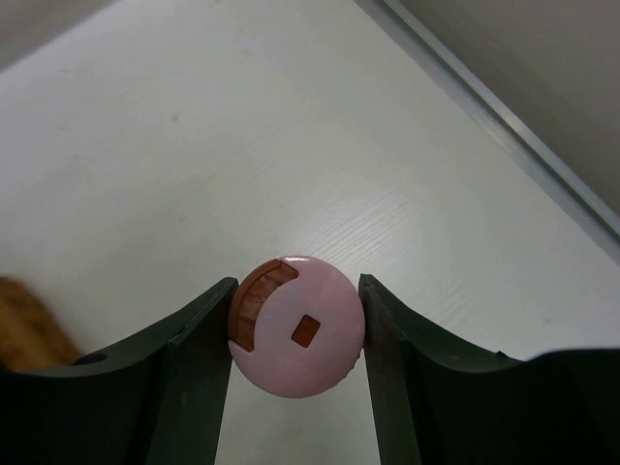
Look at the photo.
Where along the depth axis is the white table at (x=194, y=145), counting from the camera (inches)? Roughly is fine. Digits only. 12
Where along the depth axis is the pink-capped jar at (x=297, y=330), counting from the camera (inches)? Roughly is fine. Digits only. 5
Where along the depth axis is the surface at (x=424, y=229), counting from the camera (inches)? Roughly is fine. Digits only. 11
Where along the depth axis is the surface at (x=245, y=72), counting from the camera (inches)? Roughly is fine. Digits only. 13
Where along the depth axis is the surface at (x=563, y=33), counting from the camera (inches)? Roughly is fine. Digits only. 10
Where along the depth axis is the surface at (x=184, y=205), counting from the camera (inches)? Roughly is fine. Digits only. 12
